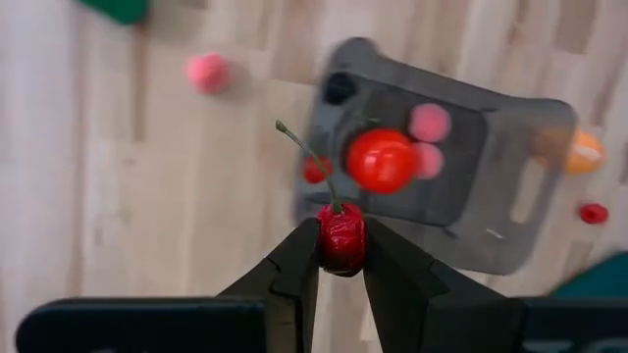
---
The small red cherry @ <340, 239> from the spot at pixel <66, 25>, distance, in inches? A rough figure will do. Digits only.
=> 11
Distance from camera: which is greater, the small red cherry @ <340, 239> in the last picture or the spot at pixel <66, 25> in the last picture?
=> spot at pixel <66, 25> in the last picture
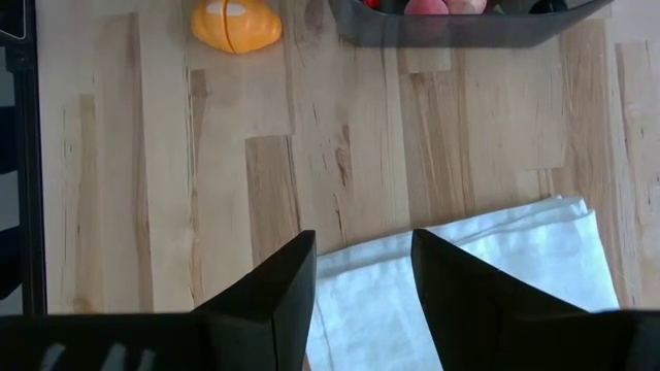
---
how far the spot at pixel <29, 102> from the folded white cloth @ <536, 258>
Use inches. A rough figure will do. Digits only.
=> 17
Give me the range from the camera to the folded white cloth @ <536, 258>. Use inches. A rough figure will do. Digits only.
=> 10
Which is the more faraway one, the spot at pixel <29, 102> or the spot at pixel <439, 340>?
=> spot at pixel <29, 102>
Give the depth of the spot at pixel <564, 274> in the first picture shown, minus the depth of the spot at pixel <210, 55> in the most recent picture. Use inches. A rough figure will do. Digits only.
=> 3
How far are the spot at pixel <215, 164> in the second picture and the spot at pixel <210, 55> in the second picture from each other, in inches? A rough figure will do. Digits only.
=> 4
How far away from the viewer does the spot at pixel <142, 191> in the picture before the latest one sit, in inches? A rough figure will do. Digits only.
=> 11
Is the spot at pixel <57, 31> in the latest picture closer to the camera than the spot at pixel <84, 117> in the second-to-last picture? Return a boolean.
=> false
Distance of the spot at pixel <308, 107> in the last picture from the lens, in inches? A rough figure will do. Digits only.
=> 11
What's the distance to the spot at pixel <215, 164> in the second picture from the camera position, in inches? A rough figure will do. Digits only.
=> 11
